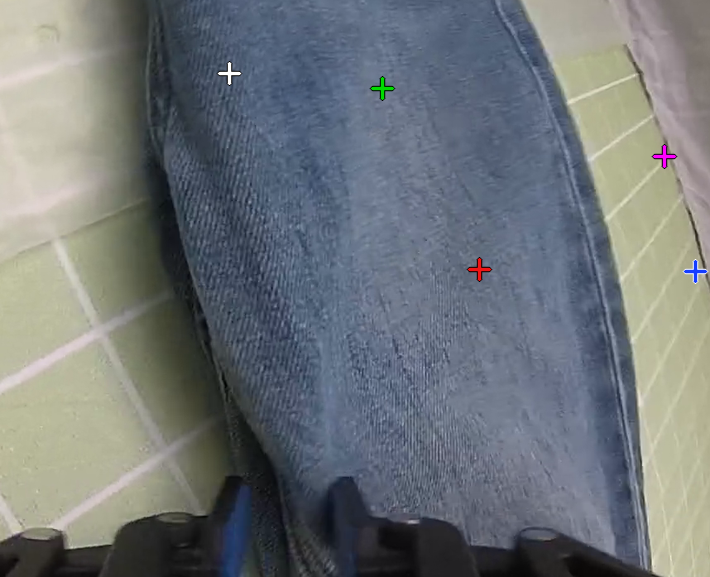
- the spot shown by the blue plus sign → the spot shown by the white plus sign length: 47.9cm.
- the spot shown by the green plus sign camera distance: 20.5cm.
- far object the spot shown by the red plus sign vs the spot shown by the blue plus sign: The spot shown by the blue plus sign.
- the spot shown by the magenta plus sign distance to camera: 48.1cm.
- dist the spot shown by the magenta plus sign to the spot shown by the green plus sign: 38.1cm.
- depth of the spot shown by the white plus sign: 15.5cm.
